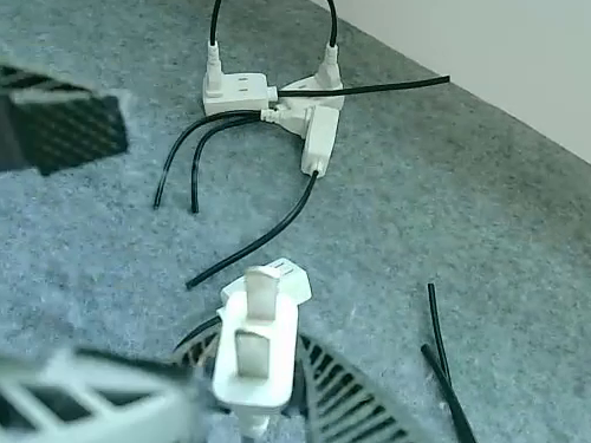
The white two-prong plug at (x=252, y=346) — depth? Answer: 10.4 centimetres.
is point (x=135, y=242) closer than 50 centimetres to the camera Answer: Yes.
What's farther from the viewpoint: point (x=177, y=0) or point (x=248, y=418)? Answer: Point (x=177, y=0).
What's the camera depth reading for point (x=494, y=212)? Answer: 41.2 centimetres.
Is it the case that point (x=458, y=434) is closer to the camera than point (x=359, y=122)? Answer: Yes.
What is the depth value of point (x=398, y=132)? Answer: 44.2 centimetres.
